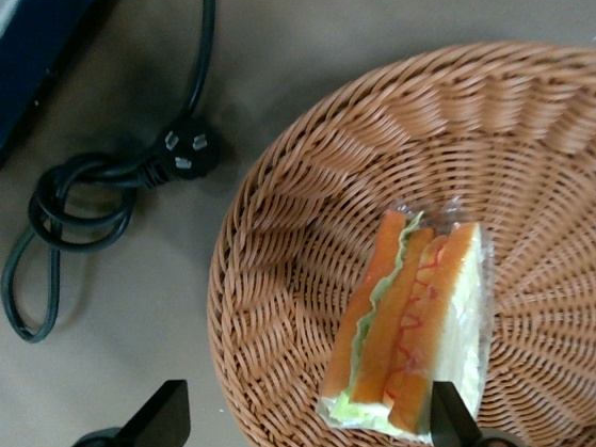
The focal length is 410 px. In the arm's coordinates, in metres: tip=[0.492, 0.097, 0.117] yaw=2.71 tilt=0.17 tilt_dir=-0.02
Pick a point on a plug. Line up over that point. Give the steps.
Plug: at (176, 154)
Going straight down, the gripper lands at: (321, 368)
Error right in the picture ≈ -0.097 m
Error up in the picture ≈ 0.092 m
Picture right, in the arm's axes = (cos(yaw), sin(yaw)) = (cos(2.71), sin(2.71)) = (-0.908, 0.418)
Picture up, in the arm's axes = (-sin(yaw), cos(yaw)) = (-0.418, -0.908)
Move = error right × picture right + error up × picture up = -0.097 × (-0.908, 0.418) + 0.092 × (-0.418, -0.908) = (0.050, -0.124) m
Target = tip + move = (0.492, 0.097) + (0.050, -0.124) = (0.542, -0.027) m
Distance to move = √(0.050² + (-0.124)²) = 0.134 m
Lined up to begin with (within 0.02 m)? 0.134 ≥ 0.02, so no
